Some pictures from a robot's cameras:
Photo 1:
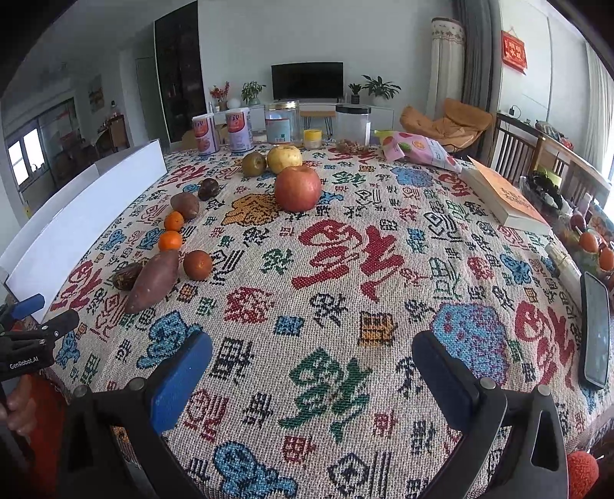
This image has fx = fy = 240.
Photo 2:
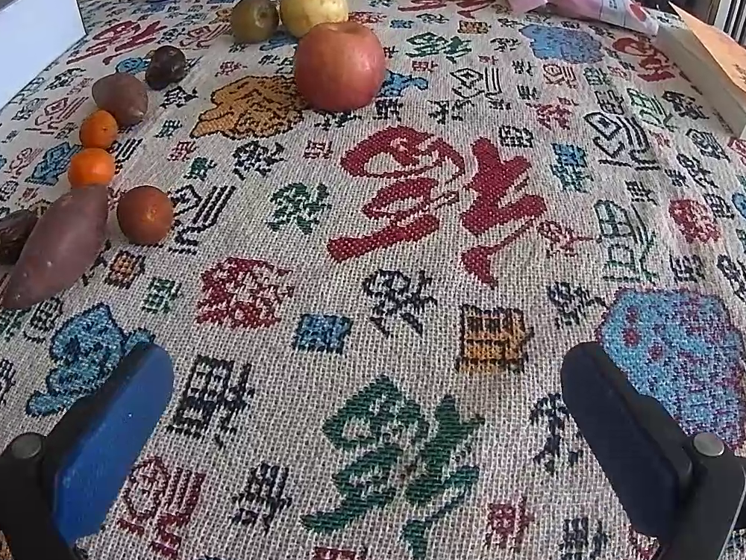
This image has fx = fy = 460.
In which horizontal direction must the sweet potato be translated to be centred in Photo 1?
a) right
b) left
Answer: a) right
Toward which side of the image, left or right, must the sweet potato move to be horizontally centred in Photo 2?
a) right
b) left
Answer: a) right
